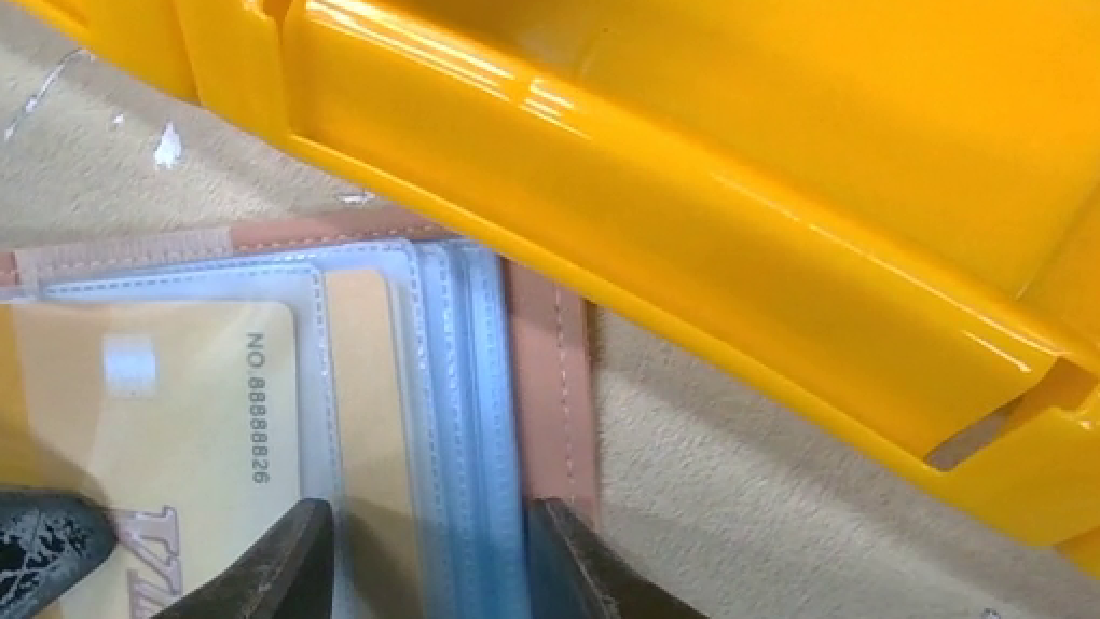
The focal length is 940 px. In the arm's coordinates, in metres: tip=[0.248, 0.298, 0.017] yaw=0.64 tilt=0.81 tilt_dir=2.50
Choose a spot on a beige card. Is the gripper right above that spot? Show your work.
Beige card: at (374, 456)
Going straight down, the gripper lands at: (435, 515)
Gap right in the image ≈ -0.011 m
Gap up in the image ≈ 0.009 m
Image right, in the arm's axes = (cos(yaw), sin(yaw)) = (cos(0.64), sin(0.64)) = (0.802, 0.597)
Image up, in the arm's axes = (-sin(yaw), cos(yaw)) = (-0.597, 0.802)
Move = gap right × image right + gap up × image up = -0.011 × (0.802, 0.597) + 0.009 × (-0.597, 0.802) = (-0.014, 0.001) m
Target = tip + move = (0.248, 0.298) + (-0.014, 0.001) = (0.234, 0.299) m
Distance to move = √((-0.014)² + 0.001²) = 0.014 m
Lined up (within 0.02 m)? 0.014 < 0.02, so yes
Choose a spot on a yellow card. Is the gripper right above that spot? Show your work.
Yellow card: at (134, 395)
Going straight down, the gripper lands at: (435, 515)
Gap right in the image ≈ -0.053 m
Gap up in the image ≈ 0.018 m
Image right, in the arm's axes = (cos(yaw), sin(yaw)) = (cos(0.64), sin(0.64)) = (0.802, 0.597)
Image up, in the arm's axes = (-sin(yaw), cos(yaw)) = (-0.597, 0.802)
Move = gap right × image right + gap up × image up = -0.053 × (0.802, 0.597) + 0.018 × (-0.597, 0.802) = (-0.053, -0.017) m
Target = tip + move = (0.248, 0.298) + (-0.053, -0.017) = (0.195, 0.281) m
Distance to move = √((-0.053)² + (-0.017)²) = 0.056 m
Lined up (within 0.02 m)? 0.056 ≥ 0.02, so no
